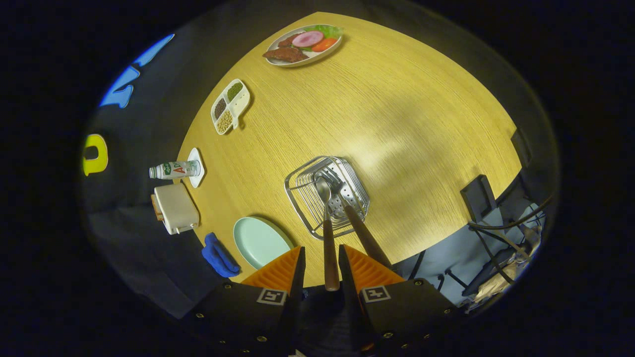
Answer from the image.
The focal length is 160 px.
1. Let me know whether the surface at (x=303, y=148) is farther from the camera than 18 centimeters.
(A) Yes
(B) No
A
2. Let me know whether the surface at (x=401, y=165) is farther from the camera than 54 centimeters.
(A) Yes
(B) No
B
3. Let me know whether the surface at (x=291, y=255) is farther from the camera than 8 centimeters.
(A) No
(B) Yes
B
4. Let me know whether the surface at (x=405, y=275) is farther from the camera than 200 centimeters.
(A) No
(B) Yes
A
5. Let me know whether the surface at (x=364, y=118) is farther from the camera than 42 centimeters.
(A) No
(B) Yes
A
